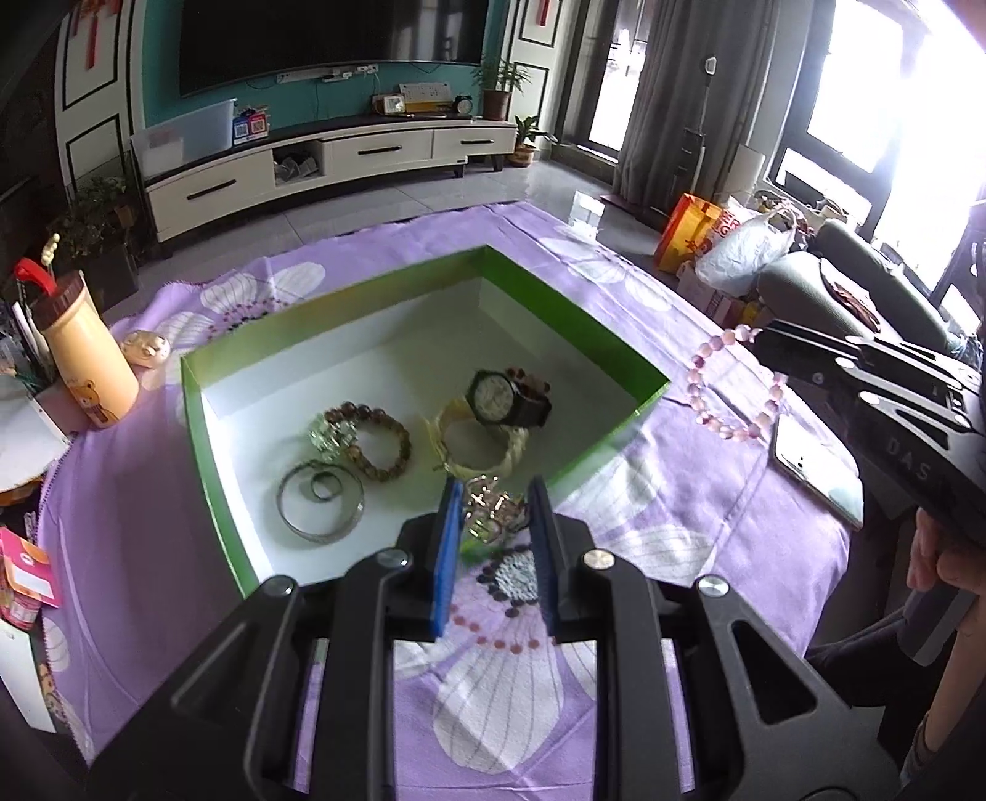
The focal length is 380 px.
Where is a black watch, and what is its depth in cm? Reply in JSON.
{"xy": [498, 402], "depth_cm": 23.5}
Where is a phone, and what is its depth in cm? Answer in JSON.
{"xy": [802, 457], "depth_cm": 29.6}
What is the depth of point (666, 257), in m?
1.42
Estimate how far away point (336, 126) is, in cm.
135.3
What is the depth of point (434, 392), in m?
0.30
